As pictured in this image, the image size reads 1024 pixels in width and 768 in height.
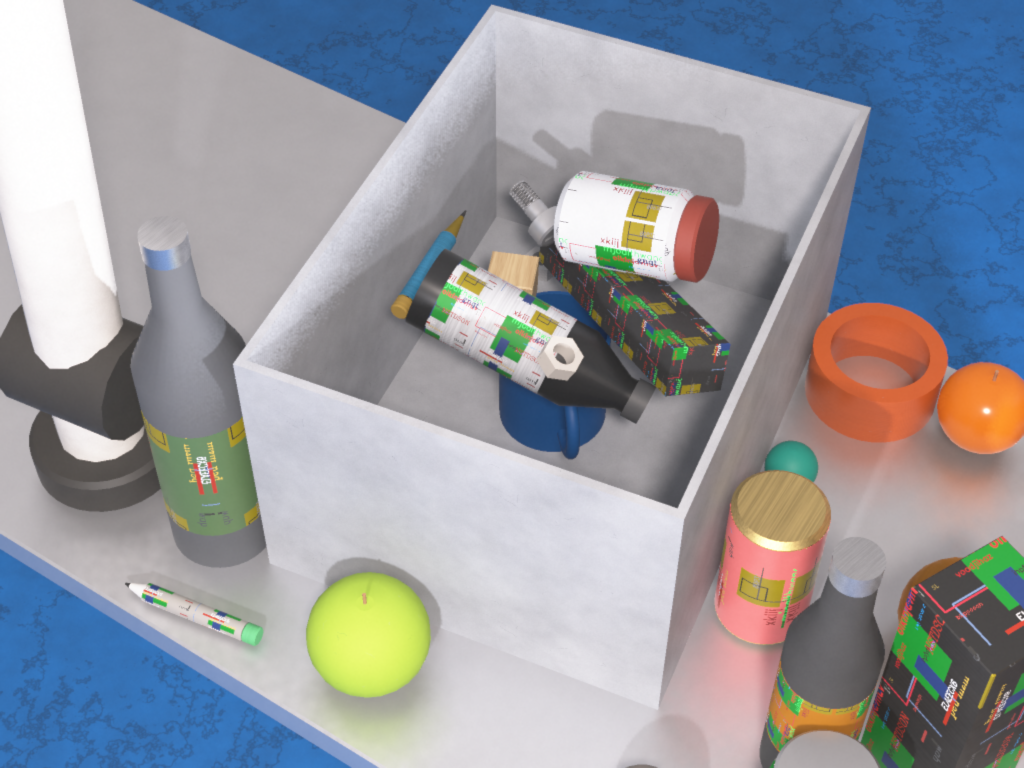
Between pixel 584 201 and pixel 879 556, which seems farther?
pixel 584 201

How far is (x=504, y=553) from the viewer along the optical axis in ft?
3.59

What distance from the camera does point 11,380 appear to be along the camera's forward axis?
3.920 ft

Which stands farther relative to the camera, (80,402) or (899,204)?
(899,204)

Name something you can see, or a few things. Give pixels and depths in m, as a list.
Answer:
- marker [198, 612]: 1.191 m
- jar [636, 227]: 1.184 m

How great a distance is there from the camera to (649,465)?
1.29m

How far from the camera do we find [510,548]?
3.569ft

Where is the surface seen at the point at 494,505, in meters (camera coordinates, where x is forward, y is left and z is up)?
(1.060, 0.011, -0.076)

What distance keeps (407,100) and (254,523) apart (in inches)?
59.56

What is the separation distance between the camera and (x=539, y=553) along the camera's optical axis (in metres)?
1.08

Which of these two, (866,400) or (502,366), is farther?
(866,400)

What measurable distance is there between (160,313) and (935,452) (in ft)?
1.98

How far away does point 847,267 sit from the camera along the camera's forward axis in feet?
7.86

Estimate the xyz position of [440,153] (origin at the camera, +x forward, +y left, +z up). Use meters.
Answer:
(1.284, 0.054, 0.174)

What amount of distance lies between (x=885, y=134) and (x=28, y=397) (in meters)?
1.70

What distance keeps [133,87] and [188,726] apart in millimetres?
746

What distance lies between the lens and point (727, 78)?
125.5 cm

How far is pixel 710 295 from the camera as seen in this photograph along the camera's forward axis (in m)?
1.41
